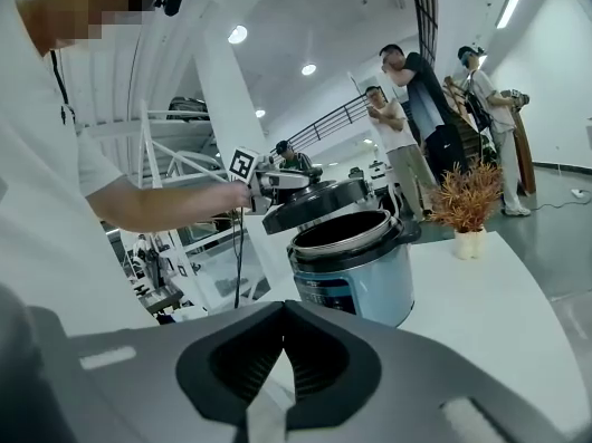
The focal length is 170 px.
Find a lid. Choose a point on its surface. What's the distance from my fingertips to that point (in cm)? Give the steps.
Where the fingertips would meet: at (276, 301), depth ≈ 10.7 cm
Lid: at (320, 200), depth ≈ 26.3 cm
Forward = object depth − fingertip depth = 26.3 − 10.7 = 15.6 cm
Right of the fingertips ≈ 5.9 cm
Down from the fingertips ≈ -8.7 cm
Straight-line distance = √(forward² + right² + down²) = √(15.6² + 5.9² + (-8.7)²) = 18.8 cm
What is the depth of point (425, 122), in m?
0.956
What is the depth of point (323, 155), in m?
6.571
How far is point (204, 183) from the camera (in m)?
1.276
